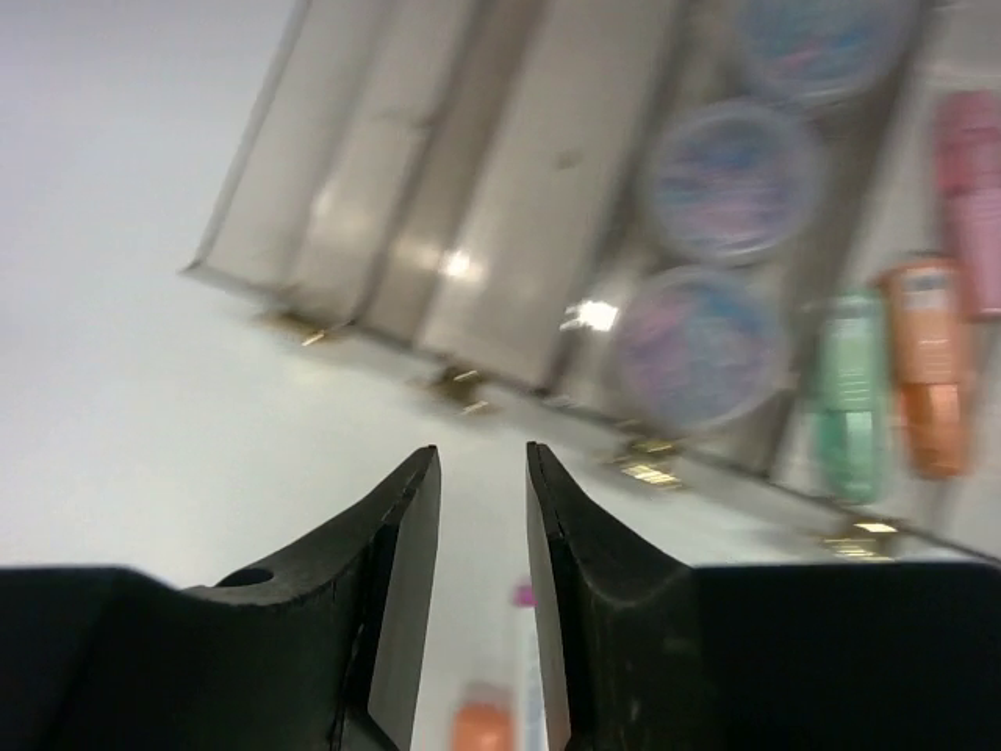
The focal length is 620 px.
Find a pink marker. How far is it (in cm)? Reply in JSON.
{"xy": [967, 133], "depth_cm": 24.7}
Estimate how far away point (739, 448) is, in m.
0.258
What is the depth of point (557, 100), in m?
0.295
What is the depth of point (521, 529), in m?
0.276
